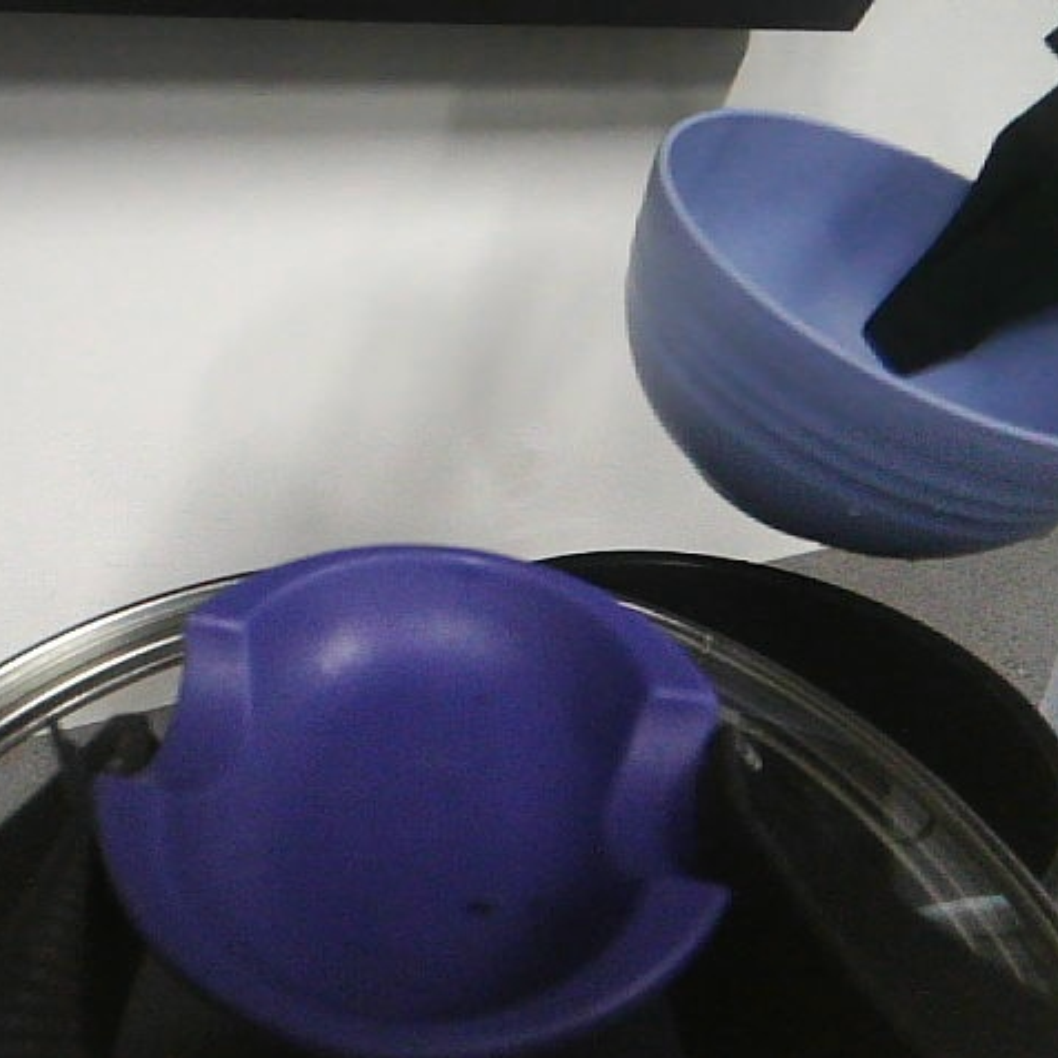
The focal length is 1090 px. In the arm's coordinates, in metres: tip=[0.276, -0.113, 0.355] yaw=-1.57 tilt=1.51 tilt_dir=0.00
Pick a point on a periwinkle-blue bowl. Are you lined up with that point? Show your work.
Periwinkle-blue bowl: at (781, 223)
Spot straight below the gripper: (410, 800)
Gap right in the picture ≈ 0.115 m
Gap up in the picture ≈ 0.246 m
Picture right, in the arm's axes = (cos(yaw), sin(yaw)) = (cos(-1.57), sin(-1.57)) = (0.001, -1.000)
Picture up, in the arm's axes = (-sin(yaw), cos(yaw)) = (1.000, 0.001)
Move = gap right * picture right + gap up * picture up = 0.115 * (0.001, -1.000) + 0.246 * (1.000, 0.001) = (0.246, -0.115) m
Target = tip + move = (0.276, -0.113) + (0.246, -0.115) = (0.522, -0.228) m
Distance to move = sqrt(0.246^2 + (-0.115)^2) = 0.272 m
Lined up (within 0.02 m)? 0.272 >= 0.02, so no
